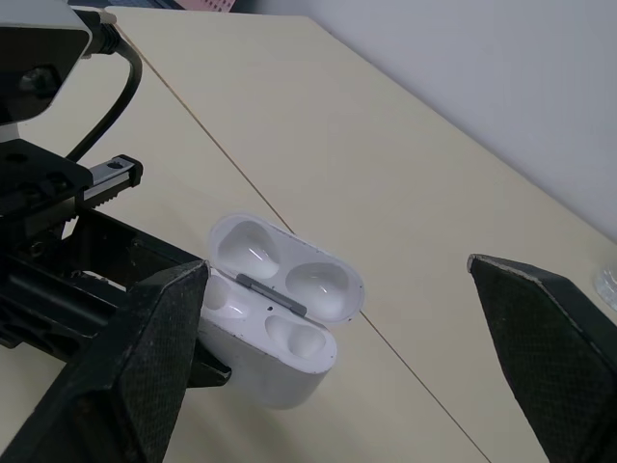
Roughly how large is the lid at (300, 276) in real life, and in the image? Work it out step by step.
Actual size ≈ 5.5 cm
Edge pixels: (211, 230), (360, 308)
Size in pixels = √((360 - 211)² + (308 - 230)²) = 168 px
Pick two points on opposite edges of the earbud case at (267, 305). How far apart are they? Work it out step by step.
Actual size ≈ 4.9 cm
Edge pixels: (229, 382), (301, 239)
Size in pixels = √((301 - 229)² + (382 - 239)²) = 160 px
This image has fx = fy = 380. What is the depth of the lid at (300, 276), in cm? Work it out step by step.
Distance from the camera = focal length · actual size / size in pixels = 380 · 5.5 / 168 = 12.4 cm
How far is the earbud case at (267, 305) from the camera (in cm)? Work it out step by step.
Distance from the camera = focal length · actual size / size in pixels = 380 · 4.9 / 160 = 11.6 cm
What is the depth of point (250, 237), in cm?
12.8
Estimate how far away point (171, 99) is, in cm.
40.8
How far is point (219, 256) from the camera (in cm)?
12.2
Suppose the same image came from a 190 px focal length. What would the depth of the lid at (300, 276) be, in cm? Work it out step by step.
Distance from the camera = focal length · actual size / size in pixels = 190 · 5.5 / 168 = 6.2 cm
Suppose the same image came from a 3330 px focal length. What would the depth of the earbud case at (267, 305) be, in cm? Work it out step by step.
Distance from the camera = focal length · actual size / size in pixels = 3330 · 4.9 / 160 = 102.0 cm
